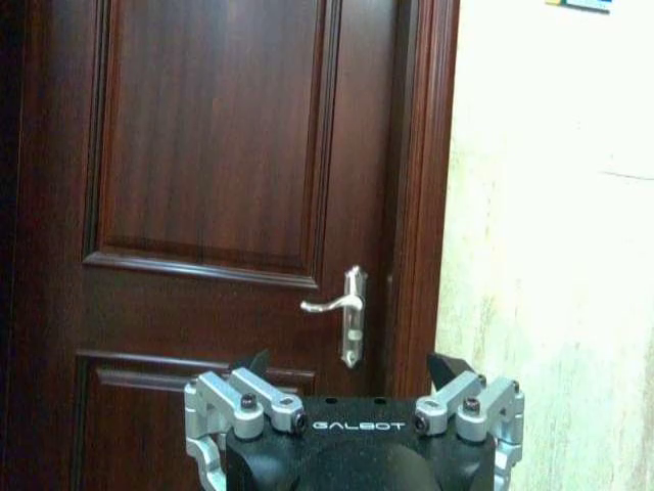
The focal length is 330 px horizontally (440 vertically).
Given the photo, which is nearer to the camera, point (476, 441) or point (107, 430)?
point (476, 441)

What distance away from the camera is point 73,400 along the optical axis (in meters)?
0.595

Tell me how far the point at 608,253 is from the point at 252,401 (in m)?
0.670

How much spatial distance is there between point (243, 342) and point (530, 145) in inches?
22.31

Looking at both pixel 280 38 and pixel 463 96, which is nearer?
pixel 463 96

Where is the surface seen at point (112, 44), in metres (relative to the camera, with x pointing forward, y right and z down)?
(0.599, -0.398, -0.275)

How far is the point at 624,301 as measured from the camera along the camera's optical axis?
575 mm

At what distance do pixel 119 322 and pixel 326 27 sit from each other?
1.837 feet

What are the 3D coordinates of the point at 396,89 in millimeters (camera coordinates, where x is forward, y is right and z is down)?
(608, 117, -217)

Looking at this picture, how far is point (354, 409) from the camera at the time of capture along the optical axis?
137mm

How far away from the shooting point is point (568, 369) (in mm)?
567

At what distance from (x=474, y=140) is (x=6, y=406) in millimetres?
874

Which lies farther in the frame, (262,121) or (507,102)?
(262,121)

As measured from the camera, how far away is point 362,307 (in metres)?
0.609

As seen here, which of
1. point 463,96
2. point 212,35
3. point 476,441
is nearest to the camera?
point 476,441

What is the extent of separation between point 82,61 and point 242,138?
29.8cm

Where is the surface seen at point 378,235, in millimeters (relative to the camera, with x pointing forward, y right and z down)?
(633, 87, -18)

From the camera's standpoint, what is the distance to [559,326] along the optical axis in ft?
1.856

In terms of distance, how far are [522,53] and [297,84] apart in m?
0.392

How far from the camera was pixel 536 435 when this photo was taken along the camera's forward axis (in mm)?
562

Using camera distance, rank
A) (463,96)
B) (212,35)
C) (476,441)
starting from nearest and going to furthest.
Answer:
(476,441) → (463,96) → (212,35)

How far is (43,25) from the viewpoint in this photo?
585mm

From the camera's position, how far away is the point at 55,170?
58.9 cm
